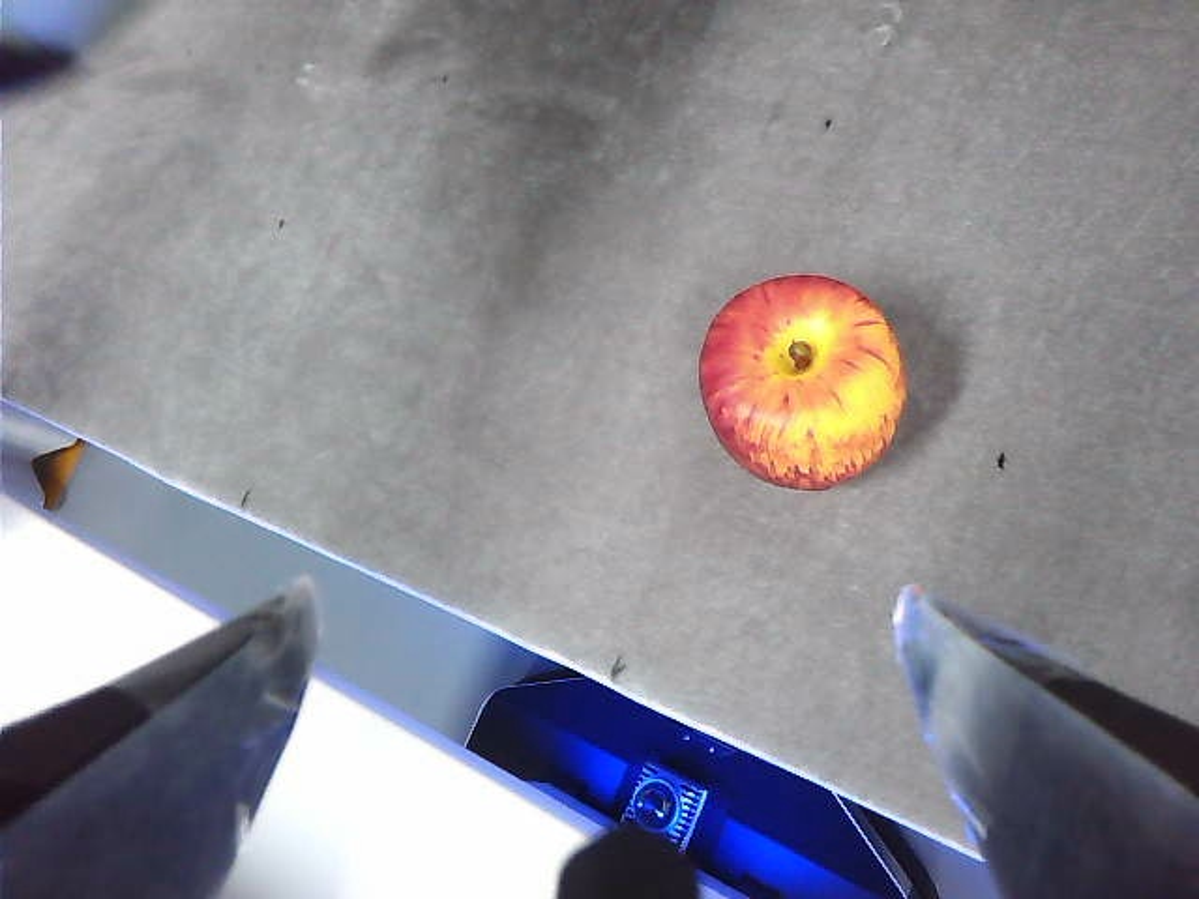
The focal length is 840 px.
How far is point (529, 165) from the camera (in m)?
0.426
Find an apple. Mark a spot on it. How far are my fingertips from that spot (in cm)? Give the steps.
Where the fingertips would meet: at (613, 609), depth ~ 13.4 cm
Apple: at (800, 364), depth ~ 28.2 cm
Ahead = object depth - fingertip depth = 28.2 - 13.4 = 14.8 cm
Right of the fingertips ~ 6.2 cm
Down from the fingertips ~ -5.3 cm
Straight-line distance = sqrt(ahead**2 + right**2 + down**2) = sqrt(14.8**2 + 6.2**2 + (-5.3)**2) = 16.9 cm
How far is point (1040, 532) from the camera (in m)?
0.296
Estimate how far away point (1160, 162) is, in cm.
31.7
